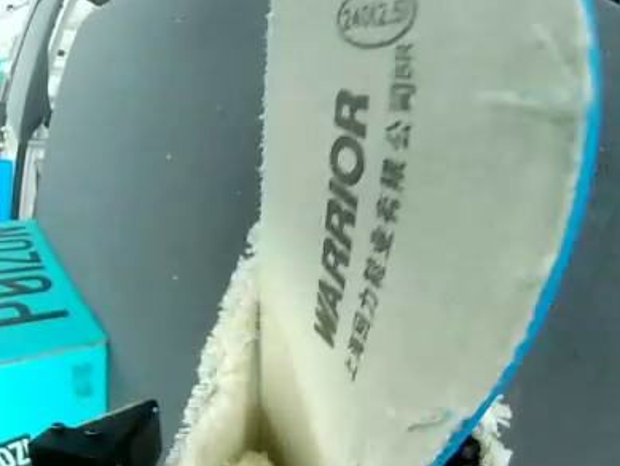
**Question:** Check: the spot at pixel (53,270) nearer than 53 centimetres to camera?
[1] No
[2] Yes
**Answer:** [2]

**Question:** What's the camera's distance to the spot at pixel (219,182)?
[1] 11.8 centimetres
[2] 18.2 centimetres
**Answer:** [2]

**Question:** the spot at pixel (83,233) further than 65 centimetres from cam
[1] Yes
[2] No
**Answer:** [2]

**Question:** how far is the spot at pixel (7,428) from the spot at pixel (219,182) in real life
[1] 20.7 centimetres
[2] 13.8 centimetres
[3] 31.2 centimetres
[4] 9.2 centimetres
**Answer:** [3]

